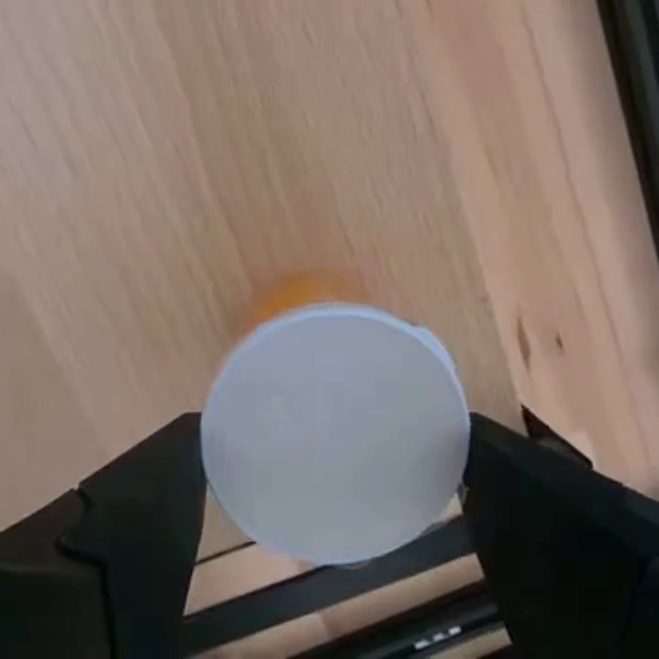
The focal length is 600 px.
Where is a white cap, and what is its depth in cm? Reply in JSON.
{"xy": [335, 409], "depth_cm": 9.5}
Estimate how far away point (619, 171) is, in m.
0.30
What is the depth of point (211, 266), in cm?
15.7
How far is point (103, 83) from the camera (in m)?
0.14
